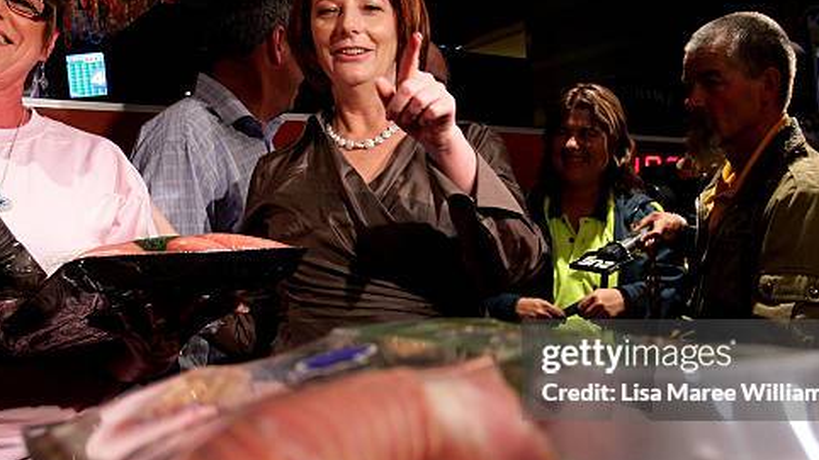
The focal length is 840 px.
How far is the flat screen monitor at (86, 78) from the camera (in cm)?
302.0
